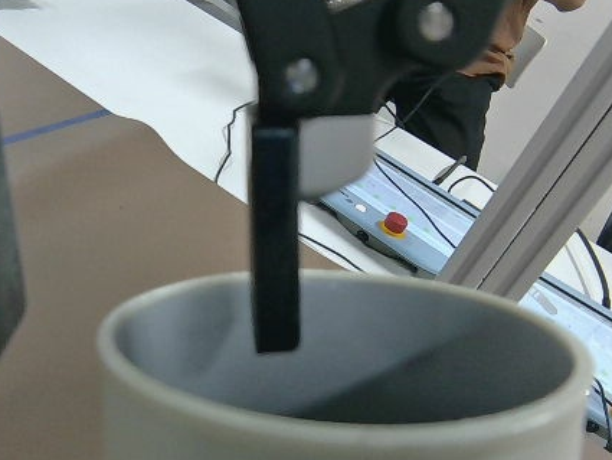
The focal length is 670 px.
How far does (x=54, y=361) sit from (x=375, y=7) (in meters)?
0.369

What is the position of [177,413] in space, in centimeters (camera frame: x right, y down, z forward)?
(-1.9, 2.6, 9.5)

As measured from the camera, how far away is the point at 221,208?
2.036 ft

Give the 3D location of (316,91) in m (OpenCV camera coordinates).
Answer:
(0.001, -0.021, 0.102)

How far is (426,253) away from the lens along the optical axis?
866mm

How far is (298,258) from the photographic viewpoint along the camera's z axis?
0.372 feet

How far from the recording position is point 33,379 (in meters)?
0.391

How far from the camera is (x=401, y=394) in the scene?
16.1 centimetres

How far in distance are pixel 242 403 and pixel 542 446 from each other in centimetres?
7.9

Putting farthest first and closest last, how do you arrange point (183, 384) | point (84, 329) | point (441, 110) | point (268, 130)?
1. point (441, 110)
2. point (84, 329)
3. point (183, 384)
4. point (268, 130)

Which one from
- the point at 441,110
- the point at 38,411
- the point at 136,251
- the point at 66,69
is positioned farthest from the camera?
the point at 441,110

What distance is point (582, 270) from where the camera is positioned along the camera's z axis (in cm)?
108.4

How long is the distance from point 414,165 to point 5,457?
35.15 inches

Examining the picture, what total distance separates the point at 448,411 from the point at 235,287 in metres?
0.056

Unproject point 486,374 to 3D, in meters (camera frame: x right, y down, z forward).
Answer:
(0.039, 0.031, 0.146)

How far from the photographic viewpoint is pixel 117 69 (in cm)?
100.6

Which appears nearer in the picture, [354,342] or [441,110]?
[354,342]

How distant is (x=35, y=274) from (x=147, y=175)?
0.184 metres

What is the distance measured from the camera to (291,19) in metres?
0.097

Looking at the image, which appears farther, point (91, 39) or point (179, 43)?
point (179, 43)

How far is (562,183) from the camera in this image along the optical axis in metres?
0.480

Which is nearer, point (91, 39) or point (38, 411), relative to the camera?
point (38, 411)

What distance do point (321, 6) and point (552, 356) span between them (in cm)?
7.8
